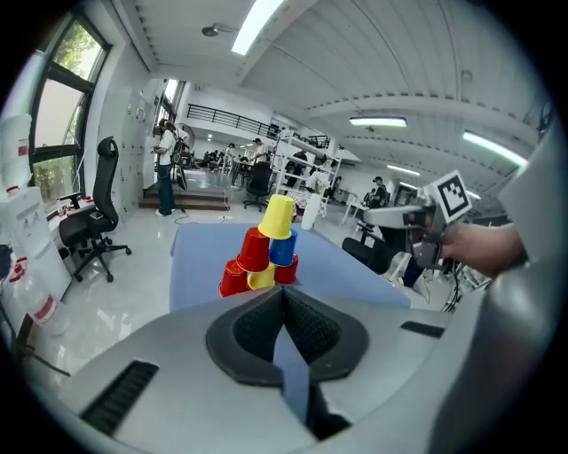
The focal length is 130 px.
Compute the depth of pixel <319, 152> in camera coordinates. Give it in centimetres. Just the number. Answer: 336.0
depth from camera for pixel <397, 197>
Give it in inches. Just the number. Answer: 187.9
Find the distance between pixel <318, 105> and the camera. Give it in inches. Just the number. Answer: 105.9
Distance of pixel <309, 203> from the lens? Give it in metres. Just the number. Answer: 0.743
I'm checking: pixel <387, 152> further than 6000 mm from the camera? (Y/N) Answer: N
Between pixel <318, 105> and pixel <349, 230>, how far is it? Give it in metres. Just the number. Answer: 3.555
